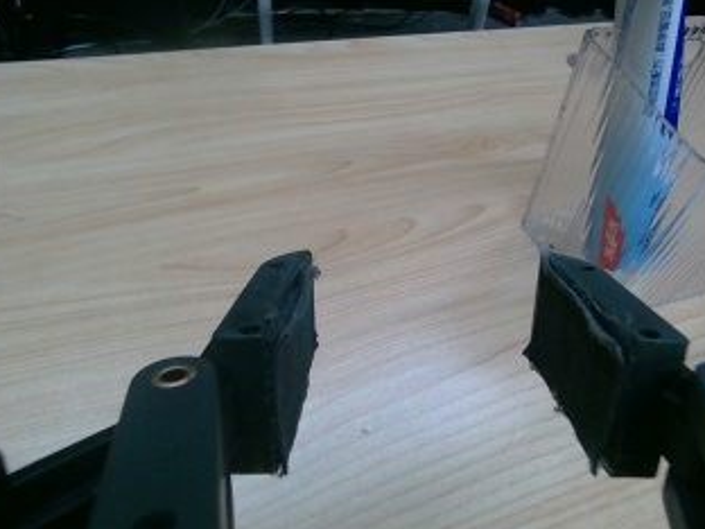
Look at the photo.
Is the surface at (288, 35) at a shallower depth than the surface at (559, 222)? Yes or no? Answer: no
Is the surface at (168, 159) at a shallower depth than the surface at (455, 365)? Yes or no? Answer: no
Is the surface at (410, 328) at a shallower depth than the surface at (168, 371)? Yes or no? Answer: no
Please report the distance between the lens and the surface at (364, 451). Use centimeters. Answer: 20.1 cm
Can you measure the surface at (168, 371) to the surface at (559, 222)? Use centimeters. Answer: 23.7 cm
How far apart are the surface at (455, 365) and the surface at (410, 328) in real space, point to point? Use centimeters. Answer: 2.8 cm
